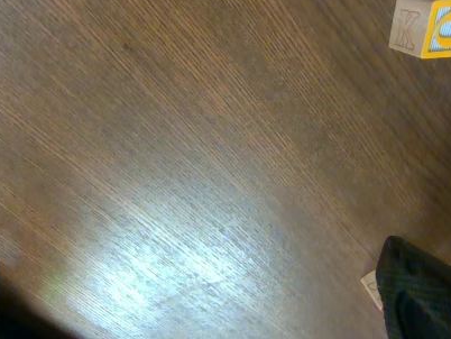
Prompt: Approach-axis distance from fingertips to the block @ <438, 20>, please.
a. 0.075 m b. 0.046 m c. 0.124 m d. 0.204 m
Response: c.

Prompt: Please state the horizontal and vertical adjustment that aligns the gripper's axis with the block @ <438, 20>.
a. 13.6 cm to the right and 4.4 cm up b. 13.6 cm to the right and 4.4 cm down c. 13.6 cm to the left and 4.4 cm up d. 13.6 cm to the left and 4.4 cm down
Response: a.

